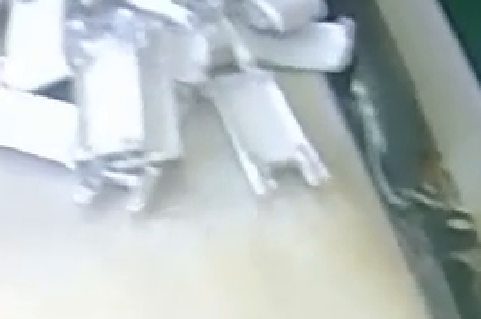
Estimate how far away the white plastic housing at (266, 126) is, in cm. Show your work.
Opposite edges: (255, 70), (313, 187)
Actual size ≈ 7.6 cm
Size in pixels = √((313 - 255)² + (187 - 70)²) = 131 px
Focal length ≈ 1140 px
Depth = focal length × actual size / size in pixels = 1140 × 7.6 / 131 = 66.1 cm
